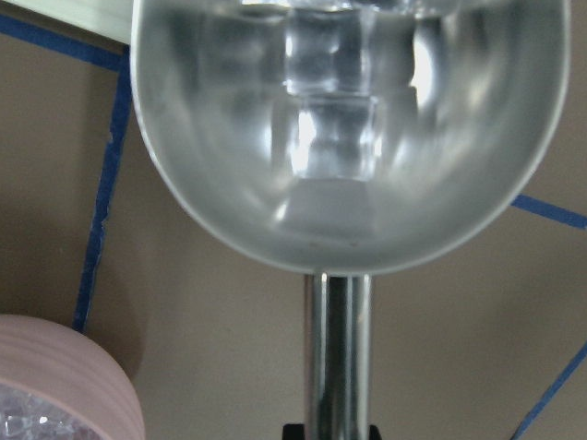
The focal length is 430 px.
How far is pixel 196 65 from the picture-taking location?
13.4 centimetres

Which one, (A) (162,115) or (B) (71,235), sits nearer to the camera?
(A) (162,115)

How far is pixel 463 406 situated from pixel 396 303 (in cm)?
13.4

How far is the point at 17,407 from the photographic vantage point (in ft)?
0.850

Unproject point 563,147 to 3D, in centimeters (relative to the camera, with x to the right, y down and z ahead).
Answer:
(17.6, -4.8, 27.7)

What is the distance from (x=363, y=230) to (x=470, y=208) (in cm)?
3.2

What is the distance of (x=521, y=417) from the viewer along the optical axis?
0.386 metres

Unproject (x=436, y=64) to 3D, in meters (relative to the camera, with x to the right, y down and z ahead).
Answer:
(0.047, -0.052, 0.141)

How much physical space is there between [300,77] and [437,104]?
4.7cm

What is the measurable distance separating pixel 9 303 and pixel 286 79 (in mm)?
279

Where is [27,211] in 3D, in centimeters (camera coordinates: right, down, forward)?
(-17.3, -0.5, 27.7)

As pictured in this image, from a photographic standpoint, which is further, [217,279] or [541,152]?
[217,279]

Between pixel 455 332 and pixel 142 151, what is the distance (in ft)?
0.885

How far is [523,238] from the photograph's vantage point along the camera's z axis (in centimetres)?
30.6

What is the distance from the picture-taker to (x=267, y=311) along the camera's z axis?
0.321m

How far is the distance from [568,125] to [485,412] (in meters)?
0.258

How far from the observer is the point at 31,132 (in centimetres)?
25.6

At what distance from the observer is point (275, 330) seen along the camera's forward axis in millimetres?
329

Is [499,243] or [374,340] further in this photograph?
[374,340]

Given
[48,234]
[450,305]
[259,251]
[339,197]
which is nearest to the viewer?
[259,251]

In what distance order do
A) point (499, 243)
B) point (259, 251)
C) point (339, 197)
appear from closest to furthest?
point (259, 251) → point (339, 197) → point (499, 243)

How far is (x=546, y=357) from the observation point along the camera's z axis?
0.356m

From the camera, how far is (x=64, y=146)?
0.260 metres
